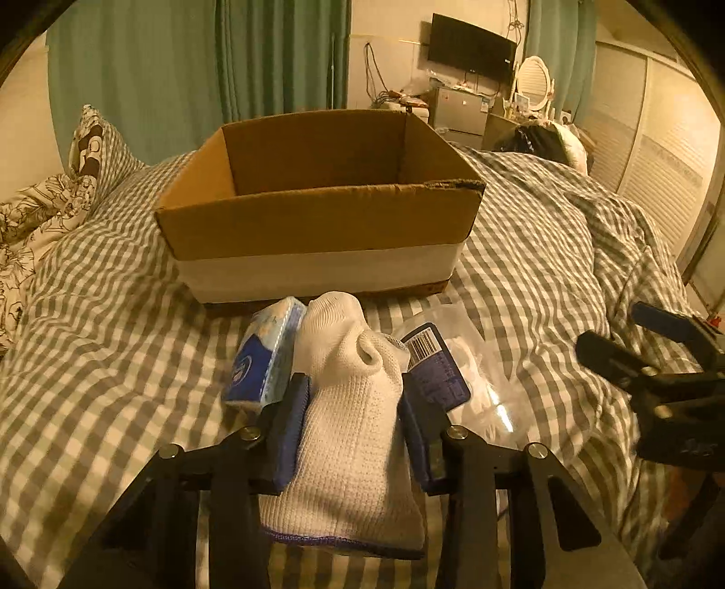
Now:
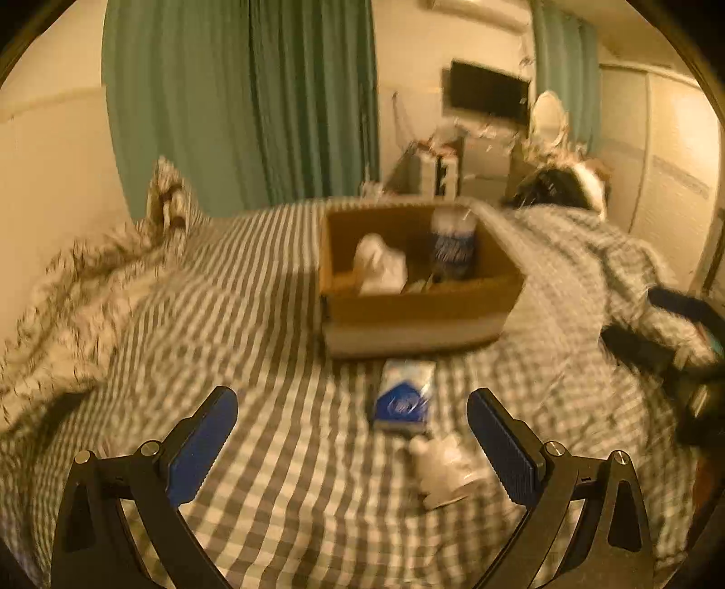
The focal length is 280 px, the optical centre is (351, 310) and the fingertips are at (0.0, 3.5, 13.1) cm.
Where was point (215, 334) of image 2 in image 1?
[92, 283]
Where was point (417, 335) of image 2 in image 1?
[309, 273]
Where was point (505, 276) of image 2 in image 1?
[447, 181]
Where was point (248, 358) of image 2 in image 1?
[111, 310]
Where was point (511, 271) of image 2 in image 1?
[460, 176]
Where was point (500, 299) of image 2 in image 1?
[441, 219]
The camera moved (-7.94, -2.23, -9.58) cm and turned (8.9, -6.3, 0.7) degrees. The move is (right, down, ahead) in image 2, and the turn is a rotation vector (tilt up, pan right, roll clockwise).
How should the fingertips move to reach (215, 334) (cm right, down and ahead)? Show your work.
Same point in image 1: (92, 283)
Lens distortion: too large to triangulate
Depth ~ 32.8 cm
Right of the camera ~ -17.6 cm
Down from the camera ~ 3.1 cm
From the fingertips = (right, down, depth) - fingertips = (-17.6, 3.1, 32.8) - (0.0, 3.5, 13.1) = (-17.6, -0.4, 19.7) cm
Between the fingers? no
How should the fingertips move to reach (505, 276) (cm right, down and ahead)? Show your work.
Same point in image 1: (447, 181)
Lens distortion: too large to triangulate
Depth ~ 28.9 cm
Right of the camera ~ 17.9 cm
Down from the camera ~ -3.9 cm
From the fingertips = (right, down, depth) - fingertips = (17.9, -3.9, 28.9) - (0.0, 3.5, 13.1) = (17.9, -7.4, 15.8) cm
Between the fingers? no
